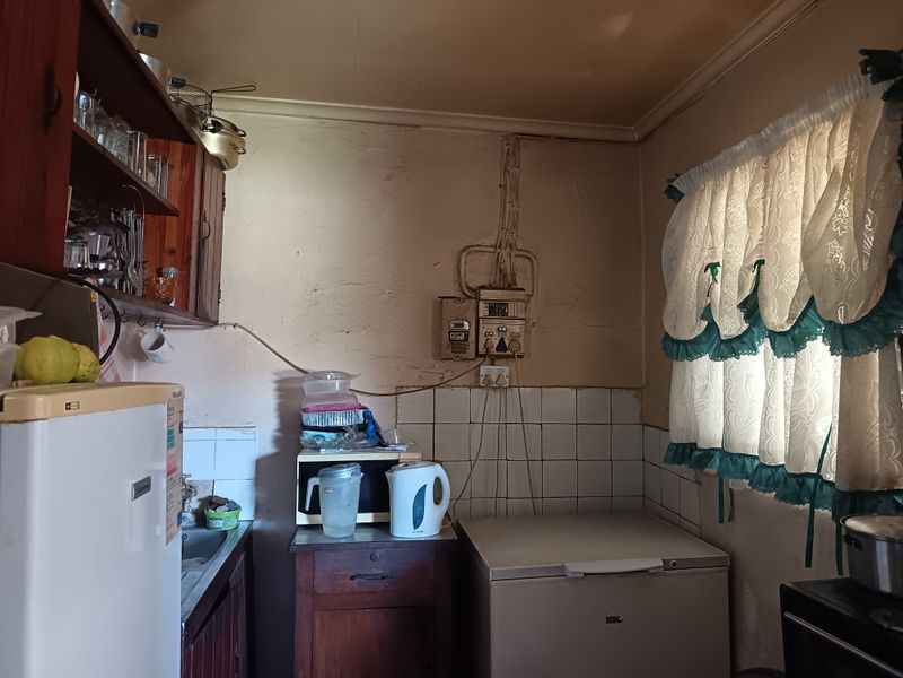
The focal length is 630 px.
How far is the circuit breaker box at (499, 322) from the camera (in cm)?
256.1
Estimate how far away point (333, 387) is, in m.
2.224
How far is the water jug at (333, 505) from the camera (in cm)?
203.7
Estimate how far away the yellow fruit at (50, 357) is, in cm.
117.0
